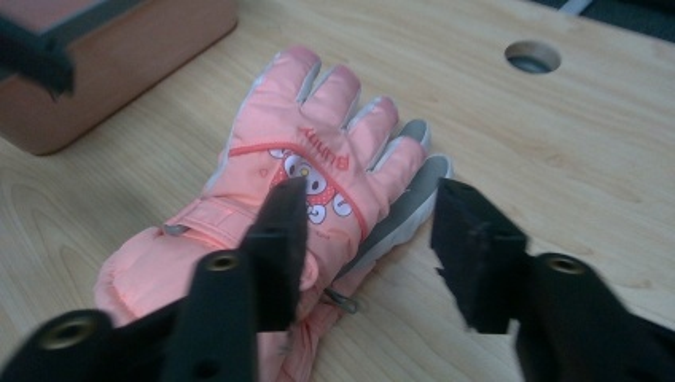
Question: Is the gloves seen at x=319, y=191 farther from the camera than the spot at pixel x=234, y=260, or is it the other way around?
Answer: the gloves seen at x=319, y=191

Question: Tell me the distance from the camera to the bin seen at x=97, y=88. A rough figure will do.
Answer: approximately 30 cm

Question: Which has more distance from the camera: the spot at pixel x=134, y=196 or the spot at pixel x=467, y=210?
Answer: the spot at pixel x=134, y=196

Question: 15 cm — is the spot at pixel x=524, y=269 closer than that to the camera? Yes or no?
Answer: yes

Question: Of the spot at pixel x=207, y=164 and the spot at pixel x=253, y=134, which one is farther from the camera?
Answer: the spot at pixel x=207, y=164

Question: From where this photo was taken, how far away is the spot at pixel x=521, y=172? A rough figure will do.
Answer: approximately 26 cm

